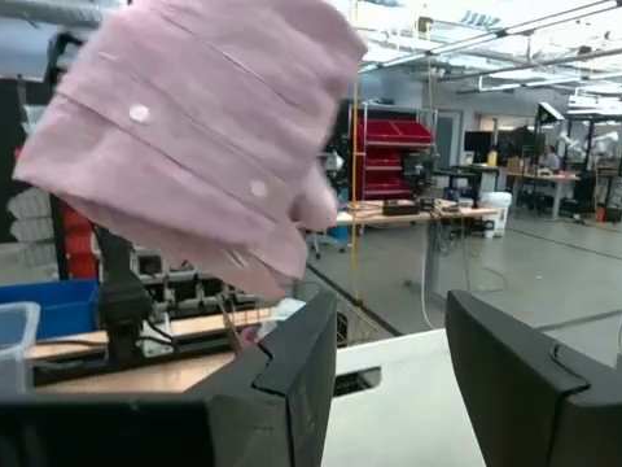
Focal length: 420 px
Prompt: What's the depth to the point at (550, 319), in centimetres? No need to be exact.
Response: 290

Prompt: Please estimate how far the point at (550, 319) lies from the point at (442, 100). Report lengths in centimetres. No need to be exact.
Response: 367

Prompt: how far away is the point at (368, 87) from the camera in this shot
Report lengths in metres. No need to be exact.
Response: 5.65

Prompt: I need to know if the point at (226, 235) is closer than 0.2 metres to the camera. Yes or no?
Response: No.

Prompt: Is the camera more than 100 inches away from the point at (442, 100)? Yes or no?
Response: Yes.

